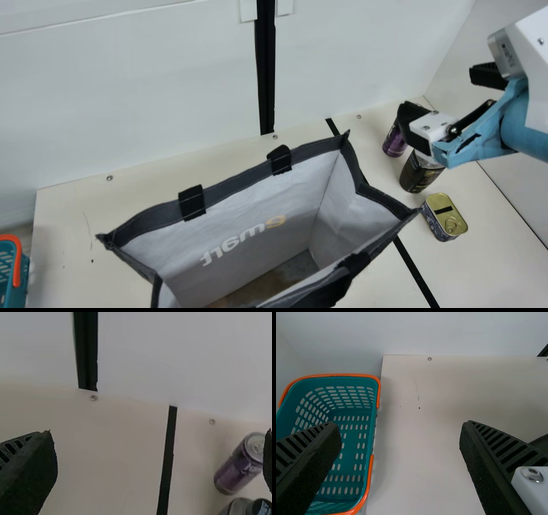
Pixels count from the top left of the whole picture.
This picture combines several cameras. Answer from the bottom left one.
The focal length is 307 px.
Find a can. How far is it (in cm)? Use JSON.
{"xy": [241, 463], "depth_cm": 48.9}
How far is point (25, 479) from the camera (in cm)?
9.1
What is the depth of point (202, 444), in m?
0.63
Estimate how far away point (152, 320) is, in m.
0.48
